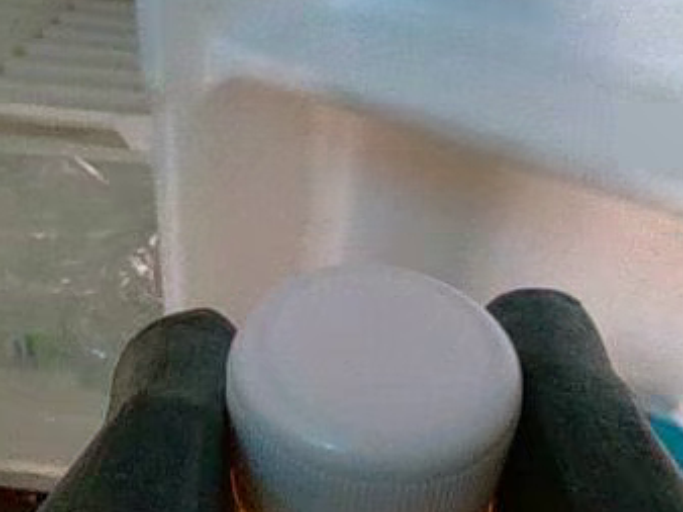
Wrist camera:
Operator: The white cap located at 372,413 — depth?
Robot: Approx. 7.2 cm.
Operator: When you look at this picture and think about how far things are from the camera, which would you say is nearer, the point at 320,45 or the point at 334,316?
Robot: The point at 334,316.
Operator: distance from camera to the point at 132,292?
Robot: Approx. 59.7 cm.
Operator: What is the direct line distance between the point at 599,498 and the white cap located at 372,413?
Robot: Approx. 2.0 cm.
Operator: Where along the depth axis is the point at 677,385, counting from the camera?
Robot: Approx. 28.2 cm.
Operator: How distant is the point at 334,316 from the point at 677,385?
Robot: Approx. 23.2 cm.
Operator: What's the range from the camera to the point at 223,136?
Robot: Approx. 27.2 cm.
